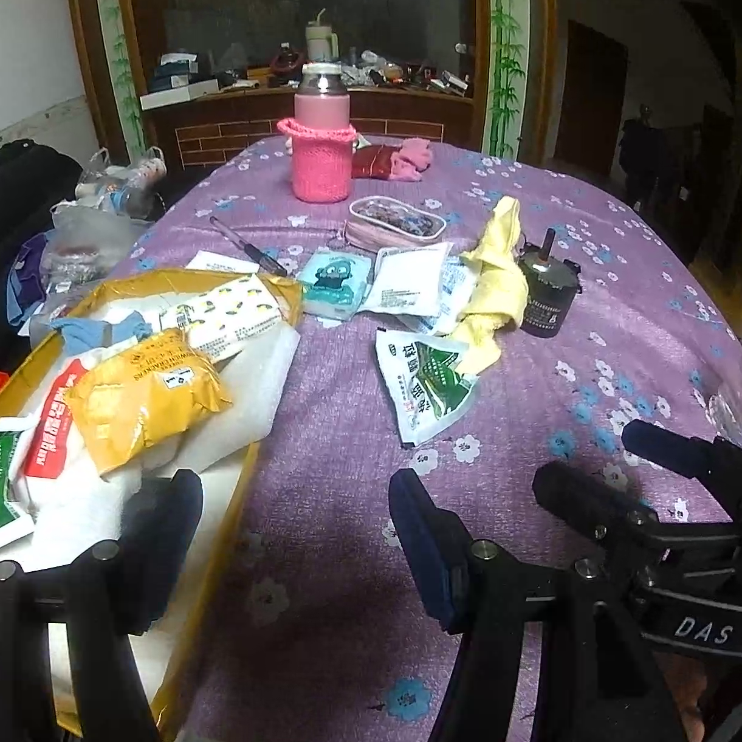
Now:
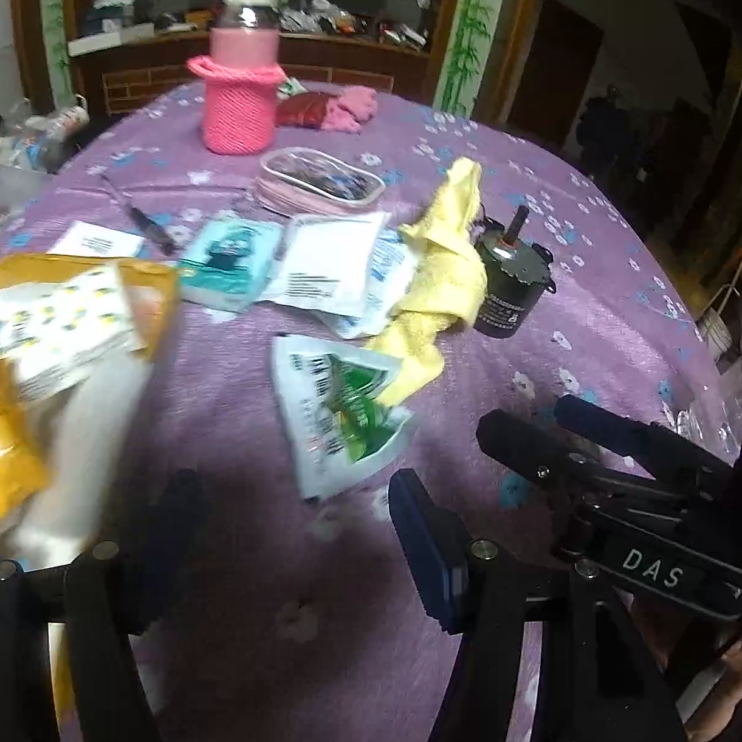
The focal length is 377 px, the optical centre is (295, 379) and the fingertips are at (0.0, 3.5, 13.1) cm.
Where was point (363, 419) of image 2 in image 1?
[444, 381]
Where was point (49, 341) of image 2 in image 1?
[215, 322]
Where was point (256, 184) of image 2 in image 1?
[345, 226]
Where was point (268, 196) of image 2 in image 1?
[355, 235]
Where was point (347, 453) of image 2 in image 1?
[433, 410]
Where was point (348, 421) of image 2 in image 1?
[433, 385]
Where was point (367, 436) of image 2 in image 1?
[447, 397]
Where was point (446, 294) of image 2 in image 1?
[498, 298]
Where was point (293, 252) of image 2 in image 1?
[381, 276]
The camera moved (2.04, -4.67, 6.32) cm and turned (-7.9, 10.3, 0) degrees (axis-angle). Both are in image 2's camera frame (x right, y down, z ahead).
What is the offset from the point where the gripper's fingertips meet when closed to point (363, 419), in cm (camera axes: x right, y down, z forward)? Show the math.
Same point in image 1: (444, 381)
Lens distortion: small
With the camera's turn undone = (444, 381) rotated by (7.9, -10.3, 0) degrees = (371, 330)
Disparity in y = 330 − 419 = -89 px
Pixels from centre = 330 − 379 = -49 px
Depth = (focal length × move down − pixels from centre × move ahead) ÷ disparity = (377 × (-4.67) − (-49) × 6.32) ÷ (-89) = (-1760.59 − (-309.68)) ÷ (-89) = -1450.91 ÷ (-89) = 16.3 cm
Right of the camera = (x − centre x) × depth ÷ focal length = (363 − 295) × 16.3 ÷ 377 = 2.9 cm
Down from the camera = (y − centre y) × depth ÷ focal length = (419 − 379) × 16.3 ÷ 377 = 1.7 cm
From the fingertips = (right, down, depth) − fingertips = (2.9, 1.7, 16.3) − (0.0, 3.5, 13.1) = (2.9, -1.8, 3.2) cm
Between the fingers? no
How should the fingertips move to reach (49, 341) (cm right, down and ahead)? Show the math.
Same point in image 1: (215, 322)
Lens distortion: too large to triangulate
Depth by eye ≈ 13.7 cm
Right of the camera ≈ -10.6 cm
Down from the camera ≈ -1.6 cm
From the fingertips = (right, down, depth) − fingertips = (-10.6, -1.6, 13.7) − (0.0, 3.5, 13.1) = (-10.6, -5.1, 0.6) cm
Between the fingers? no
